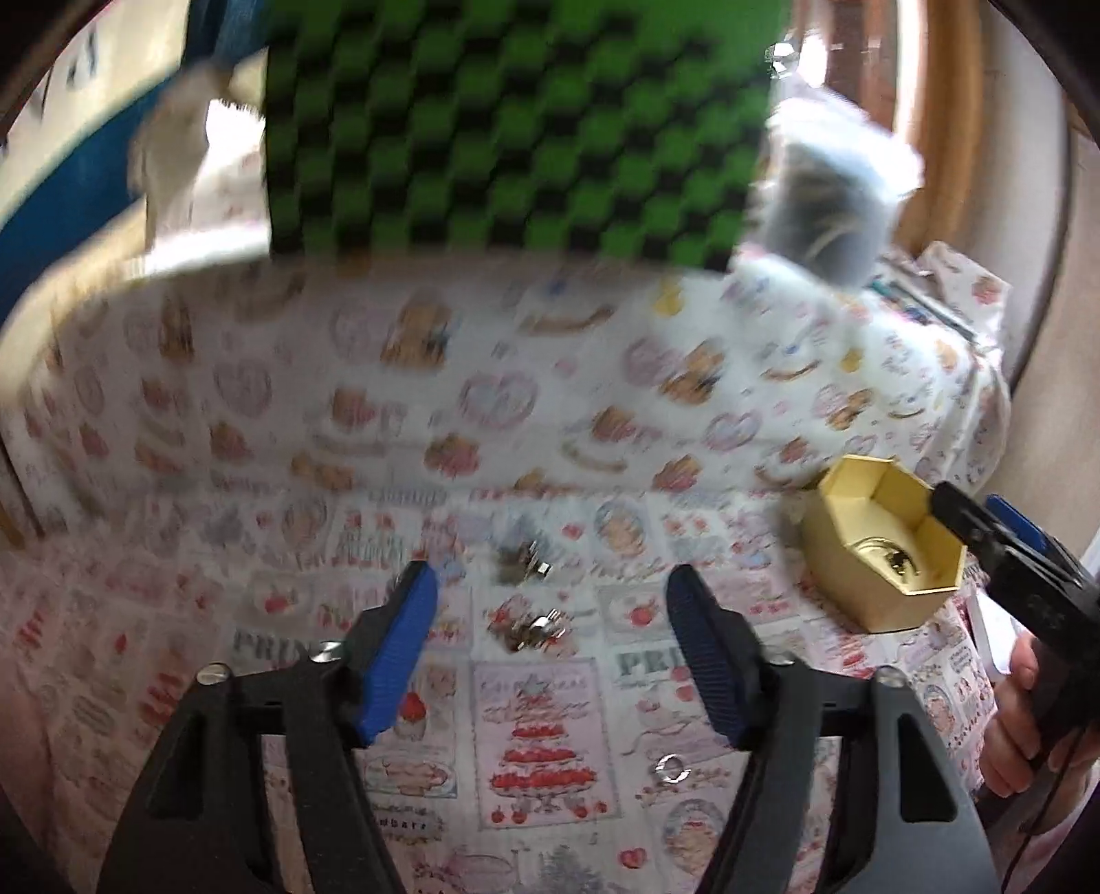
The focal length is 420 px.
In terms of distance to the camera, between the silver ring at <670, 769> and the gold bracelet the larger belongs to the gold bracelet.
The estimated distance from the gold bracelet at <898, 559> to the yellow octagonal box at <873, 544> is 1 in.
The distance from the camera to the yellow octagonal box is 9 in.
